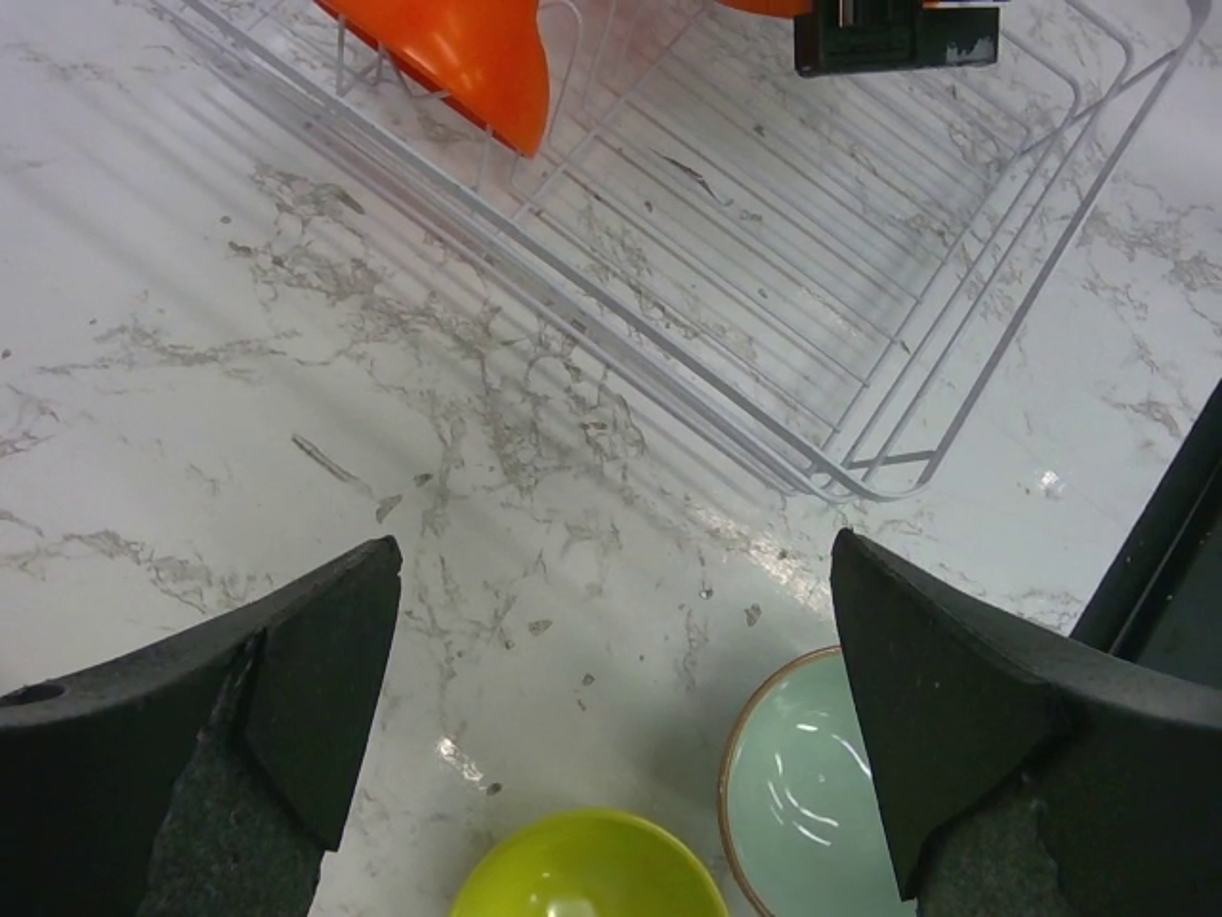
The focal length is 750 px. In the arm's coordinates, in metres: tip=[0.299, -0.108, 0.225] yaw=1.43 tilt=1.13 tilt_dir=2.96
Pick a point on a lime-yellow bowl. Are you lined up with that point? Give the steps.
Lime-yellow bowl: pixel (587, 860)
Going straight down, the gripper lands at: (580, 611)
Error right in the image ≈ 0.003 m
Error up in the image ≈ -0.104 m
Image right, in the arm's axes = (cos(yaw), sin(yaw)) = (cos(1.43), sin(1.43)) = (0.140, 0.990)
Image up, in the arm's axes = (-sin(yaw), cos(yaw)) = (-0.990, 0.140)
Move = error right × image right + error up × image up = 0.003 × (0.140, 0.990) + (-0.104) × (-0.990, 0.140) = (0.103, -0.012) m
Target = tip + move = (0.299, -0.108) + (0.103, -0.012) = (0.402, -0.120) m
Distance to move = √(0.103² + (-0.012)²) = 0.104 m
Lined up (within 0.02 m)? 0.104 ≥ 0.02, so no
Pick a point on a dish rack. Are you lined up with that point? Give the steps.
Dish rack: pixel (812, 262)
Going straight down, the gripper lands at: (580, 611)
Error right in the image ≈ 0.126 m
Error up in the image ≈ 0.190 m
Image right, in the arm's axes = (cos(yaw), sin(yaw)) = (cos(1.43), sin(1.43)) = (0.140, 0.990)
Image up, in the arm's axes = (-sin(yaw), cos(yaw)) = (-0.990, 0.140)
Move = error right × image right + error up × image up = 0.126 × (0.140, 0.990) + 0.190 × (-0.990, 0.140) = (-0.170, 0.151) m
Target = tip + move = (0.299, -0.108) + (-0.170, 0.151) = (0.129, 0.043) m
Distance to move = √((-0.170)² + 0.151²) = 0.227 m
Lined up (within 0.02 m)? 0.227 ≥ 0.02, so no
